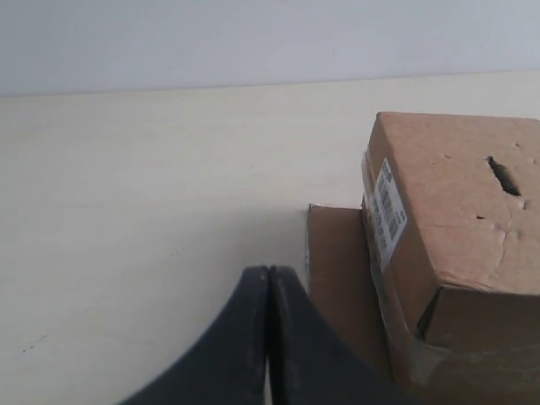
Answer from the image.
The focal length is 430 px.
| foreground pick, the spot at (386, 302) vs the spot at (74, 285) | the spot at (386, 302) |
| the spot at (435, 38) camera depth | 66 centimetres |
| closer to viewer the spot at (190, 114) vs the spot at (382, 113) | the spot at (382, 113) |
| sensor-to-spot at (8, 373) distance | 28 centimetres |
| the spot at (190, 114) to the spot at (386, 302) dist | 39 centimetres |
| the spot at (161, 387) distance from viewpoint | 6 centimetres |
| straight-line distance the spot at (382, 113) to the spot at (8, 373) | 33 centimetres |
